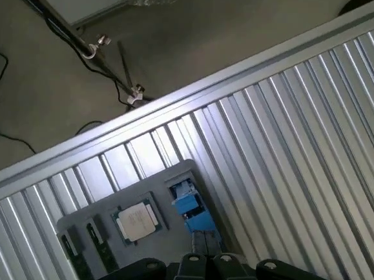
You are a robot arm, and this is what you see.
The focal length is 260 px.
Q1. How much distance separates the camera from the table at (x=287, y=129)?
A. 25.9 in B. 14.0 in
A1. B.

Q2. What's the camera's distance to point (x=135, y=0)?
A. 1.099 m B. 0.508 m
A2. A.

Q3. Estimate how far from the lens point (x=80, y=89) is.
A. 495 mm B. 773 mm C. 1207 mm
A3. C.

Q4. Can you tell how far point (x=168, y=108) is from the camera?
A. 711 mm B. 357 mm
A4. B.

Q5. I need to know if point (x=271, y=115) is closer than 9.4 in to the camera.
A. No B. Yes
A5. A.

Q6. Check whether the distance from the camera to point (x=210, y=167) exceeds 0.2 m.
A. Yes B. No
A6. A.

